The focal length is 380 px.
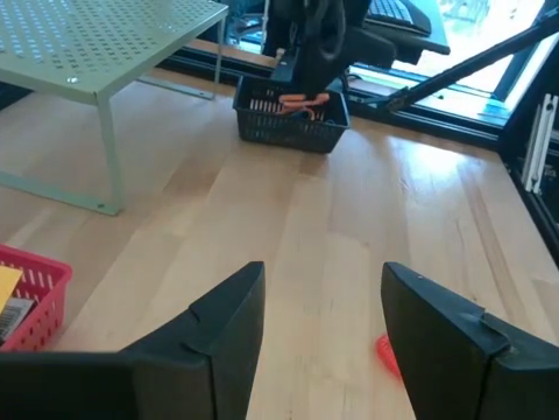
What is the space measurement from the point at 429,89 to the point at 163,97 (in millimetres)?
417

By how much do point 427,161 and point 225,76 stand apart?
0.36 meters

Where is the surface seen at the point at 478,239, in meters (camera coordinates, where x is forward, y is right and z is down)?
(0.451, 0.242, 0.036)

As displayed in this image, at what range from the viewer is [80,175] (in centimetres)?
41.5

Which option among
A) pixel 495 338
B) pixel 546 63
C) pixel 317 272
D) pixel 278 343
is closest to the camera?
pixel 495 338

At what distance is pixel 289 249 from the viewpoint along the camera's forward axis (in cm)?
38.6

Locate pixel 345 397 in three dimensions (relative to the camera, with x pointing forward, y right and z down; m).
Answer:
(0.280, 0.050, 0.141)

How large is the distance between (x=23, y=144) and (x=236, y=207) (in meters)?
0.26

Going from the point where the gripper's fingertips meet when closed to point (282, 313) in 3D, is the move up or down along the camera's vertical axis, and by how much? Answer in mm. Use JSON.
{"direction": "down", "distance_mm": 69}

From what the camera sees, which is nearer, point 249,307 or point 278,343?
point 249,307

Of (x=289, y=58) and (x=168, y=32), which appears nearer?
(x=168, y=32)

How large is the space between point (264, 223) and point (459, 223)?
0.821 ft

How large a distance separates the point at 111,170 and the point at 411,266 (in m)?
0.31

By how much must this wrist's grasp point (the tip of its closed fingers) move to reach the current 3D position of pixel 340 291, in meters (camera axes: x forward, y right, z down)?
(0.246, 0.046, 0.057)

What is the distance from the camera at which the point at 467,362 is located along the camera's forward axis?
0.06 meters

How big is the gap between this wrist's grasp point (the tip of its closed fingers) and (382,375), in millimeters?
231

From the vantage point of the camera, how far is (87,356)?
0.04m

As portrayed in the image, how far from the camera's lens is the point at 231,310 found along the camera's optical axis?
0.241ft

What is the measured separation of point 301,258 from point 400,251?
116 millimetres

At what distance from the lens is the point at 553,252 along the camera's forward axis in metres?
0.46

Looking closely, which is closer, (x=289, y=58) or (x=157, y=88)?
(x=157, y=88)

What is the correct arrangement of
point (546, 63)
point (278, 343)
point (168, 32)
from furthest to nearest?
1. point (546, 63)
2. point (168, 32)
3. point (278, 343)

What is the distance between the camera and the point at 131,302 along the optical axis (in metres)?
0.31

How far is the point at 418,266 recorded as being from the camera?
39.8 cm

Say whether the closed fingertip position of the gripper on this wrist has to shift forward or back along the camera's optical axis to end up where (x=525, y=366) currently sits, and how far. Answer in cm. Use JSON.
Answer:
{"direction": "back", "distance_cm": 5.8}

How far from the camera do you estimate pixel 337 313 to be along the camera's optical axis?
336 mm

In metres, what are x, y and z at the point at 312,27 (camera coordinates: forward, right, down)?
(0.436, 0.038, -0.211)
